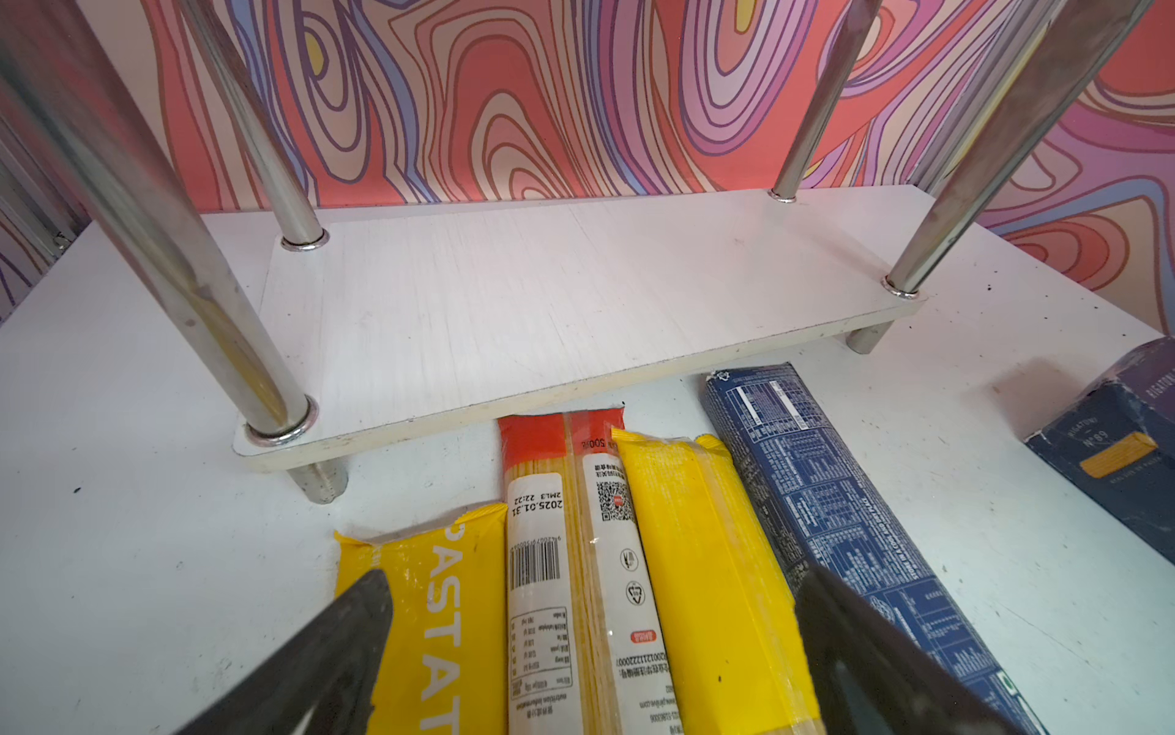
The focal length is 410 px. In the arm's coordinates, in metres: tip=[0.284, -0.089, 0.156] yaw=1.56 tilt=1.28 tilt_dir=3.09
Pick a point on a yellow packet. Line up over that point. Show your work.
Yellow packet: pixel (719, 585)
Where the gripper would land: (554, 702)
Error right in the picture ≈ 0.085 m
Error up in the picture ≈ 0.046 m
Picture right, in the arm's axes = (cos(yaw), sin(yaw)) = (cos(1.56), sin(1.56)) = (0.011, 1.000)
Picture up, in the arm's axes = (-sin(yaw), cos(yaw)) = (-1.000, 0.011)
Move = error right × picture right + error up × picture up = 0.085 × (0.011, 1.000) + 0.046 × (-1.000, 0.011) = (-0.045, 0.086) m
New position = tip + move = (0.284, -0.089) + (-0.045, 0.086) = (0.239, -0.003) m
Length of the move = √((-0.045)² + 0.086²) = 0.097 m
Lined up before the move (within 0.02 m)? 0.097 ≥ 0.02, so no
